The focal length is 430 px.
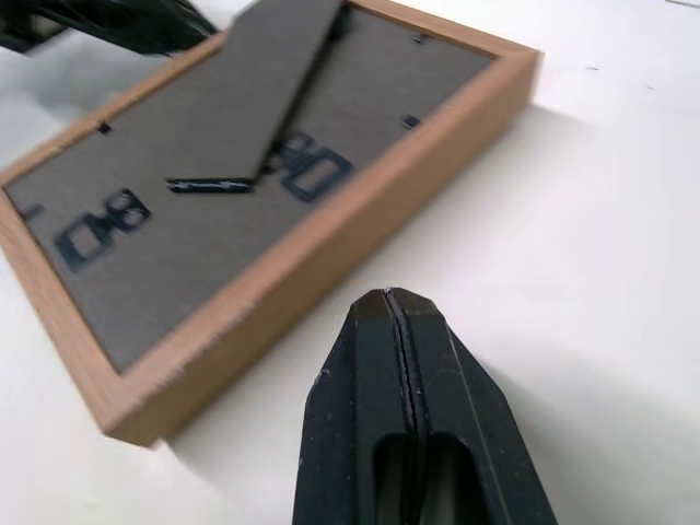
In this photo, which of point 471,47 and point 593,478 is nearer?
point 593,478

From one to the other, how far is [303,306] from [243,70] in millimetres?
100

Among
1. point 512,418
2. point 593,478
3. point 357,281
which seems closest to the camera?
point 512,418

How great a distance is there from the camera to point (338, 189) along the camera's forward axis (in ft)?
0.431

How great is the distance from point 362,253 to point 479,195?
51mm

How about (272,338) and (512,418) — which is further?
(272,338)

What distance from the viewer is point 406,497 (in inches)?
2.40

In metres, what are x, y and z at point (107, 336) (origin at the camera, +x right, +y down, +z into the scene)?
(-0.064, 0.020, 0.115)

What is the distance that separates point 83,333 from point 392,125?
112mm

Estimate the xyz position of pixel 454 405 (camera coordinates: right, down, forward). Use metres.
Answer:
(0.015, 0.020, 0.060)

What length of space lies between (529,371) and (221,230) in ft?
0.321

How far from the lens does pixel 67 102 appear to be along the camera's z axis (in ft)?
0.750

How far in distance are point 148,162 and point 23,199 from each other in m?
0.048

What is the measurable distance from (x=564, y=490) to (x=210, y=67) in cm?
18.9

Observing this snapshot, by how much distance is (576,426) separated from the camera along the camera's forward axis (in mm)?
110

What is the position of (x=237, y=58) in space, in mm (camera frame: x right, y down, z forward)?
(-43, -83, 173)

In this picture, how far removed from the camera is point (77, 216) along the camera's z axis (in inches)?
5.73

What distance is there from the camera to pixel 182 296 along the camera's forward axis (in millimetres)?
118

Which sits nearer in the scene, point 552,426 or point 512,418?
point 512,418

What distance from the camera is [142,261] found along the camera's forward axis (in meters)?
0.128

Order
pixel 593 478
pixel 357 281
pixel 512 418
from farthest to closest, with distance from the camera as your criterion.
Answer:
pixel 357 281
pixel 593 478
pixel 512 418

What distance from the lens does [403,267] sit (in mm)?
144

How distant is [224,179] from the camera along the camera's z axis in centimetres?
13.8
